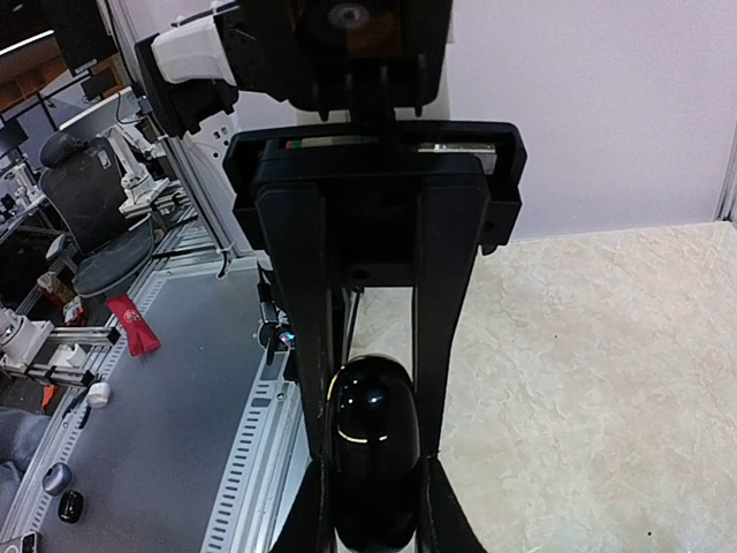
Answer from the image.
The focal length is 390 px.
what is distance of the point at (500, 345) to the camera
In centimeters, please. 48.4 cm.
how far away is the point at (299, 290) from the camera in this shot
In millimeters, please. 104 mm.
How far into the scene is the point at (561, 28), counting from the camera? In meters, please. 0.427 m.
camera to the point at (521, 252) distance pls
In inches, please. 23.6 in.
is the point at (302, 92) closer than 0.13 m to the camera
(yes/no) Yes.
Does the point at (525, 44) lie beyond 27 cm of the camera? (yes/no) Yes.
